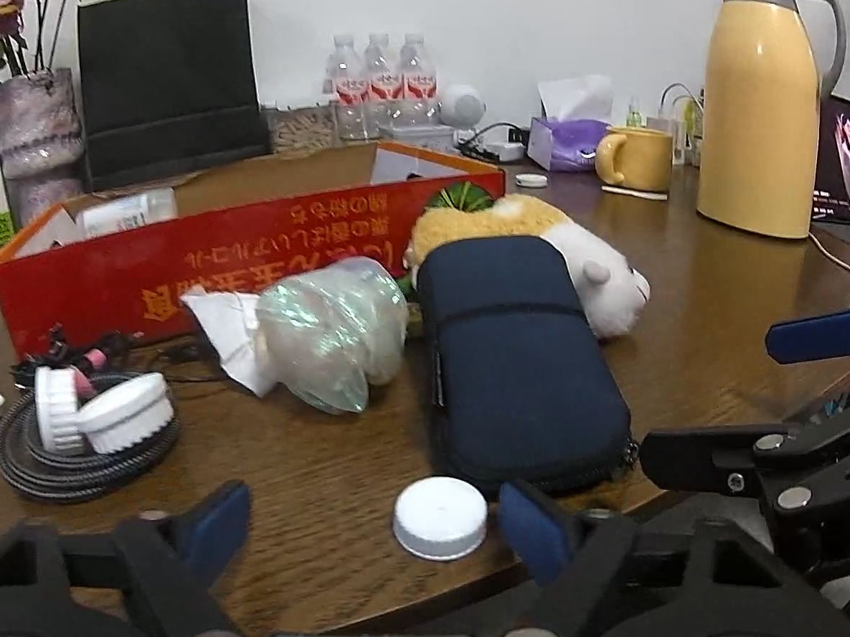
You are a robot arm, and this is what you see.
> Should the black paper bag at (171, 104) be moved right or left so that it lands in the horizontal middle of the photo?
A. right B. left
A.
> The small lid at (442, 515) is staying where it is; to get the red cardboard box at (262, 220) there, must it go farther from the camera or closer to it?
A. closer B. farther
A.
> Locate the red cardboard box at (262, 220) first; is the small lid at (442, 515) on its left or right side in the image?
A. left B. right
B.
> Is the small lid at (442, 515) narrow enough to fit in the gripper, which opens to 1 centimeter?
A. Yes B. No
B.
